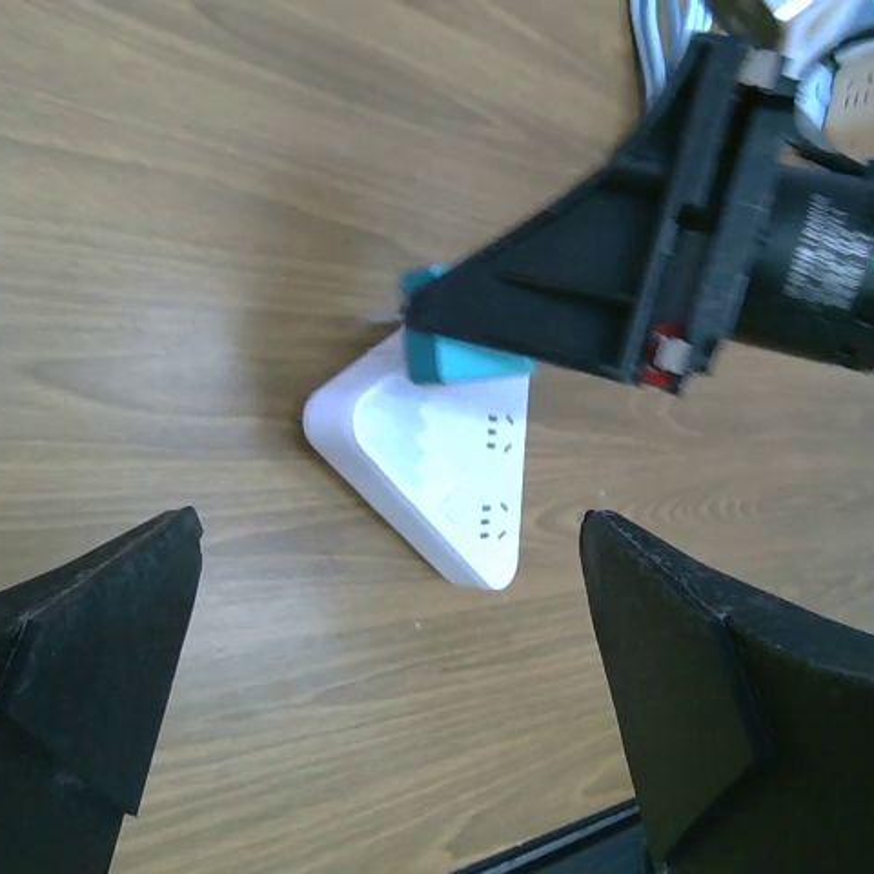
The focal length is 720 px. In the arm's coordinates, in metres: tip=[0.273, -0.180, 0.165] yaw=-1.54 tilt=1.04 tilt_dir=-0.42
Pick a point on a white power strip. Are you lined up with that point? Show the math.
White power strip: at (436, 454)
Where the gripper would land if lowered straight down: (165, 491)
Error right in the image ≈ 0.099 m
Error up in the image ≈ 0.013 m
Image right, in the arm's axes = (cos(yaw), sin(yaw)) = (cos(-1.54), sin(-1.54)) = (0.031, -1.000)
Image up, in the arm's axes = (-sin(yaw), cos(yaw)) = (1.000, 0.031)
Move = error right * image right + error up * image up = 0.099 * (0.031, -1.000) + 0.013 * (1.000, 0.031) = (0.016, -0.099) m
Target = tip + move = (0.273, -0.180) + (0.016, -0.099) = (0.289, -0.279) m
Length of the move = sqrt(0.016^2 + (-0.099)^2) = 0.100 m
Lined up (within 0.02 m)? 0.100 >= 0.02, so no
